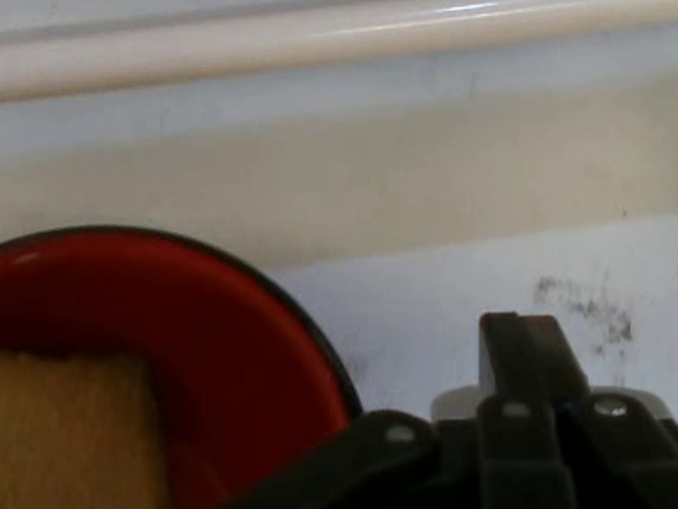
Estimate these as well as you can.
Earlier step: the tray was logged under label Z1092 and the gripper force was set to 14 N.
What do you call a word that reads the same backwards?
A palindrome
Which is farther away in this picture, the spot at pixel x=529, y=404 or the red bowl seen at x=233, y=351?
The red bowl seen at x=233, y=351 is more distant.
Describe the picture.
A red bowl with a dark rim holds a tan, spongy-looking block on a whitish, smudged surface, with a black gripper at the lower right and a glossy cream bar along the top.
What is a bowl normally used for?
Holding food or other items
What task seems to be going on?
A gripper seems to be working near a container with a spongy-looking block in it, perhaps to pick up or place something.
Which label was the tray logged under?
Z1092
